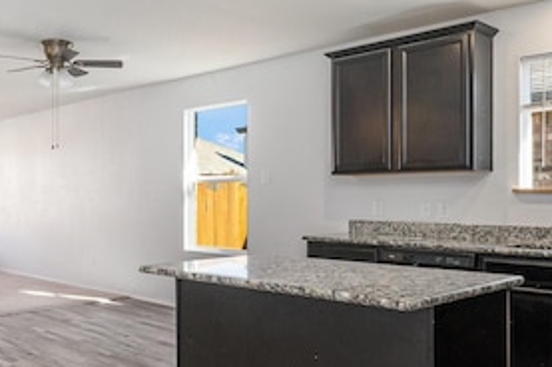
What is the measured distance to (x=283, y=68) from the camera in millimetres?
5815

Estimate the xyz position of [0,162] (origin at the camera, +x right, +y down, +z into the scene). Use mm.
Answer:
(-4405, -341, 9475)

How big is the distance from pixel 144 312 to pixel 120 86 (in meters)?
2.56

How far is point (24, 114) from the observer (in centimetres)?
889

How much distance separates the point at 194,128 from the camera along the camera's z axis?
22.1ft

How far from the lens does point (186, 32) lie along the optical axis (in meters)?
4.85

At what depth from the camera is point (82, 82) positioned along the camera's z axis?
256 inches

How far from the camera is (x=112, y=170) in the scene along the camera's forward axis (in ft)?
24.5

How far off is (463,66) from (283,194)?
6.50 ft

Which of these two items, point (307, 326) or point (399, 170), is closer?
point (307, 326)

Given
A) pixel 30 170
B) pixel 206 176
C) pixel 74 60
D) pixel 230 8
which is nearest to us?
pixel 230 8

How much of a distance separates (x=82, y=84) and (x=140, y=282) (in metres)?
2.32

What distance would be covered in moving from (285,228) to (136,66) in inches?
82.9

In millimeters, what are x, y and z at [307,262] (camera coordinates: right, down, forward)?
(132, 374, 3045)

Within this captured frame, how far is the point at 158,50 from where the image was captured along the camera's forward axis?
5389 mm

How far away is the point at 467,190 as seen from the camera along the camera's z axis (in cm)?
476

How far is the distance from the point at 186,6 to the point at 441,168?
205cm

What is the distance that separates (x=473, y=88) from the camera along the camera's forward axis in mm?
4457

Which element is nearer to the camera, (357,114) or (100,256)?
(357,114)

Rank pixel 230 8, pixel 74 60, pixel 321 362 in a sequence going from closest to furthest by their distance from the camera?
pixel 321 362
pixel 230 8
pixel 74 60

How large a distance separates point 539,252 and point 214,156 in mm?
3479

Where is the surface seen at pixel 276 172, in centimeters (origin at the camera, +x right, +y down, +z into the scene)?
(-3, -10, 588)

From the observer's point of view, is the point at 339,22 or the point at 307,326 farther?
the point at 339,22
